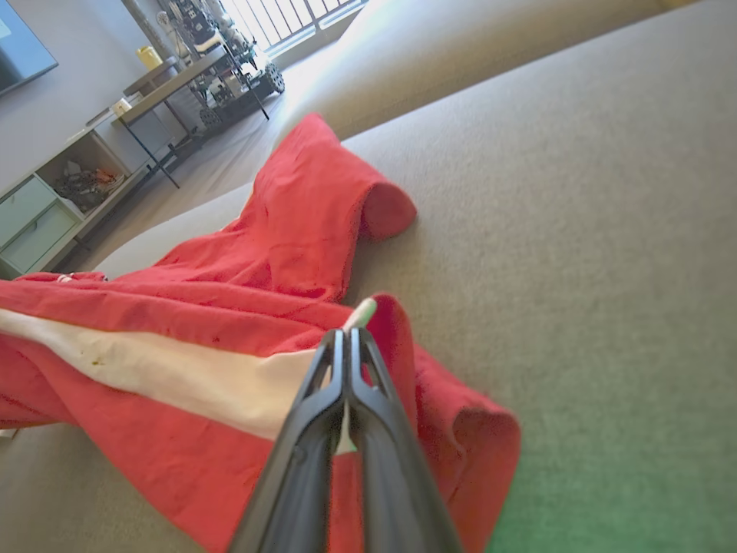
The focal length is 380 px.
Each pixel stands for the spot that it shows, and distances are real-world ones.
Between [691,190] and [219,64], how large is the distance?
3204mm

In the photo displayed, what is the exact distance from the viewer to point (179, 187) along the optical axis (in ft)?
7.537

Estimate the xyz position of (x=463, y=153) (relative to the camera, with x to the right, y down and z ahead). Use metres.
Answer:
(0.056, -0.073, 0.238)

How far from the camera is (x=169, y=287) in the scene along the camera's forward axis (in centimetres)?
19.4

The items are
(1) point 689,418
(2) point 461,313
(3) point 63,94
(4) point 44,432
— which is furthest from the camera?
(3) point 63,94

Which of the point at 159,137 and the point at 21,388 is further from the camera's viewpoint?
the point at 159,137

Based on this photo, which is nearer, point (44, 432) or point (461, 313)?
point (461, 313)

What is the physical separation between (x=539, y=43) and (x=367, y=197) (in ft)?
1.431

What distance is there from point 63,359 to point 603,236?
254 mm

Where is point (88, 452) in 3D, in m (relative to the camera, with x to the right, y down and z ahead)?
(-0.164, 0.103, 0.202)

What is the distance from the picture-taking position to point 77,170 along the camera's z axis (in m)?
2.357

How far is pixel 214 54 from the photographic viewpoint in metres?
2.199

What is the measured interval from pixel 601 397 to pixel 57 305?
254mm

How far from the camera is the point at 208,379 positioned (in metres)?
0.156

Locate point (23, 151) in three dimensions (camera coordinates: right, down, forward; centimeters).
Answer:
(-207.3, -76.0, 214.6)

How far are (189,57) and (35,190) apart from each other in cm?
146.9

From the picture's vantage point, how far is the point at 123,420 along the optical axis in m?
0.160

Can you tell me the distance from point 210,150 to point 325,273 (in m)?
2.856

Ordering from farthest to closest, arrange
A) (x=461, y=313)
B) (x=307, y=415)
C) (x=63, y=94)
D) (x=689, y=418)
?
(x=63, y=94), (x=461, y=313), (x=689, y=418), (x=307, y=415)

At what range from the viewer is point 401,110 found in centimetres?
54.3

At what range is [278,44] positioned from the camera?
3.815 metres

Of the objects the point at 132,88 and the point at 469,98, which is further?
the point at 132,88

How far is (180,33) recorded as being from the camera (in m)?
2.614
